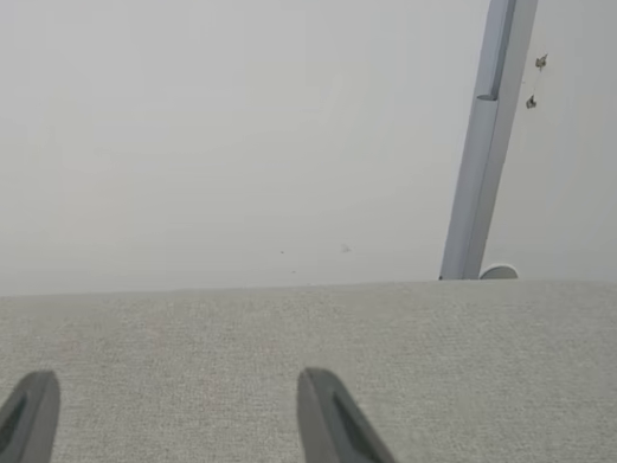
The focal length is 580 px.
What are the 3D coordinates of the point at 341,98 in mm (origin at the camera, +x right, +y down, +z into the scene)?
(26, -116, 547)

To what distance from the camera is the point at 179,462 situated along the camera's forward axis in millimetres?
266

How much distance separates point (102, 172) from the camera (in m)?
0.533

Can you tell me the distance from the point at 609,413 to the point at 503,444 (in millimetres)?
69

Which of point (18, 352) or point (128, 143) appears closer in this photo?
point (18, 352)

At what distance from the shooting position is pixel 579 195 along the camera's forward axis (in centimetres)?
69.2

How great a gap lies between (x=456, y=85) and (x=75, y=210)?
362 millimetres

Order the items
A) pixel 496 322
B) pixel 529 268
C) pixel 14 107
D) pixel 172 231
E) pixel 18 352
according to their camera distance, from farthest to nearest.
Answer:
pixel 529 268
pixel 172 231
pixel 14 107
pixel 496 322
pixel 18 352

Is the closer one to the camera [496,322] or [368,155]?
[496,322]

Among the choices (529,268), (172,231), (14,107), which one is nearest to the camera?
(14,107)

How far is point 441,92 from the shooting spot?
0.562m

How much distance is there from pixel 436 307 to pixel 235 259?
228mm

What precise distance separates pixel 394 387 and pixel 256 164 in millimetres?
284

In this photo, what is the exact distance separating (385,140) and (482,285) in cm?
16.8

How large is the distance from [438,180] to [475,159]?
66mm

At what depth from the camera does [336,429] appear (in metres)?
0.090

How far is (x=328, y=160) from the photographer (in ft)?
1.862

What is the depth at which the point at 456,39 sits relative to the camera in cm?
54.4

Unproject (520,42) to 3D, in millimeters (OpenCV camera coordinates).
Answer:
(188, -171, 607)

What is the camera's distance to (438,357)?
1.213 ft

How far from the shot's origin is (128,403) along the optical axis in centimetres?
30.0

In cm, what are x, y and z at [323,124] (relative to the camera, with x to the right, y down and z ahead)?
(1.2, -9.5, 55.3)

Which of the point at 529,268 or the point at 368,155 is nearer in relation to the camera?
the point at 368,155
